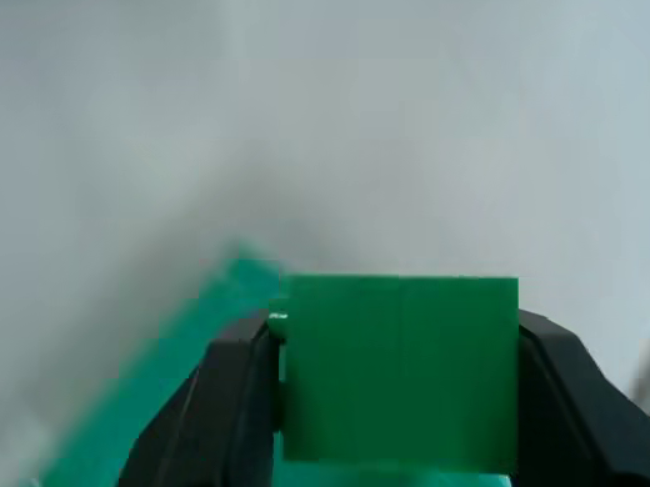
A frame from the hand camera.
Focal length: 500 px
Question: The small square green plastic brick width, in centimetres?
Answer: 3.8

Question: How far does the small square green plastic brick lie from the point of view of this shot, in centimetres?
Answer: 8.2

